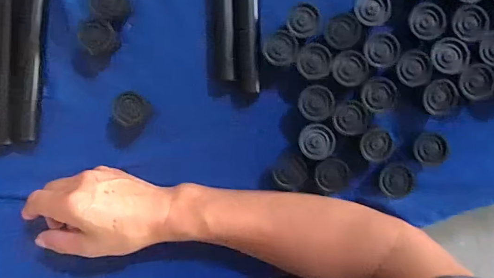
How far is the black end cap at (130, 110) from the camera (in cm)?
37.5
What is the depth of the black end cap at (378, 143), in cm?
35.9
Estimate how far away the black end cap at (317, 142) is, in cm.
35.9
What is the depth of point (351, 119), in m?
0.357
